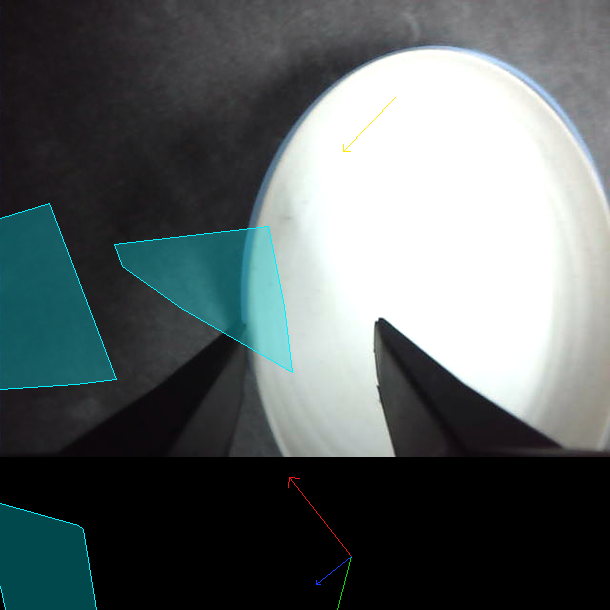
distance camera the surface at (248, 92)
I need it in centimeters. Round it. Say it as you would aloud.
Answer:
eighteen centimetres
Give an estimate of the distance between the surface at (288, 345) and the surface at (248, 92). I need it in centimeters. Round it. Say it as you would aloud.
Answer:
ten centimetres
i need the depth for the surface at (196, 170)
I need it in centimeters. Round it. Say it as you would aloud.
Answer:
seventeen centimetres
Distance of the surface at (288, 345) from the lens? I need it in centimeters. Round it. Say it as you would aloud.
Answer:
seventeen centimetres
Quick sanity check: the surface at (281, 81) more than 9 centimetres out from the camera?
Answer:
yes
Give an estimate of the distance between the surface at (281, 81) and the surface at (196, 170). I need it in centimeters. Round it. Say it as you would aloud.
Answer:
five centimetres
